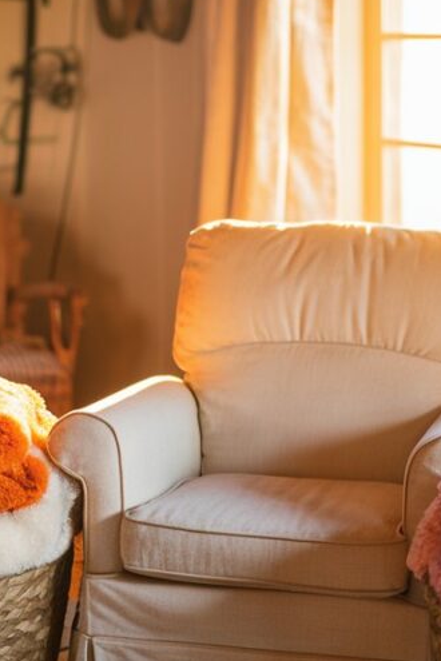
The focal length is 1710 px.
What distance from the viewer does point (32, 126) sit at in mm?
5815

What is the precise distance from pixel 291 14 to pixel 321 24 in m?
0.08

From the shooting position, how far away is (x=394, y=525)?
3116 mm

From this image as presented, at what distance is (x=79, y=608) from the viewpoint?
3320 mm

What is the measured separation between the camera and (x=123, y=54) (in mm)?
5552

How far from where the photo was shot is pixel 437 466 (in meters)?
3.04

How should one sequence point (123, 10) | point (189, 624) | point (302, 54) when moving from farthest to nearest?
1. point (123, 10)
2. point (302, 54)
3. point (189, 624)

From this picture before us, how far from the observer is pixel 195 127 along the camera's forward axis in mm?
5232

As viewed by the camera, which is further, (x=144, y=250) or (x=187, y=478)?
(x=144, y=250)

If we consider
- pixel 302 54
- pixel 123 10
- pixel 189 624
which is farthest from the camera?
pixel 123 10

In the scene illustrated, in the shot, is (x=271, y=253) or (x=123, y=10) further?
(x=123, y=10)

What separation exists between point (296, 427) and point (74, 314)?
1.77 metres

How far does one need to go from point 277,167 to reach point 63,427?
4.88ft

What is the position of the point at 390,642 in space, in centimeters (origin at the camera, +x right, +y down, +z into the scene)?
(31, 57, 309)

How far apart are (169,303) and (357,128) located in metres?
1.03

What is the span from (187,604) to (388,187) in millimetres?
1792

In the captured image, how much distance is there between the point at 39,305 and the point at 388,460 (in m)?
2.68

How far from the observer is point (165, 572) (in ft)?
10.5

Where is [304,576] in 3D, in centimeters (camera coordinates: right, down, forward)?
(15, 45, 310)

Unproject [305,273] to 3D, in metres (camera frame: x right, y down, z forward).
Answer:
(0.18, -0.12, 3.68)

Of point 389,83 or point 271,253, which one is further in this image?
point 389,83

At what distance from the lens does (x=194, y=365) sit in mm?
3690

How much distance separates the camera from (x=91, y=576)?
10.7 ft
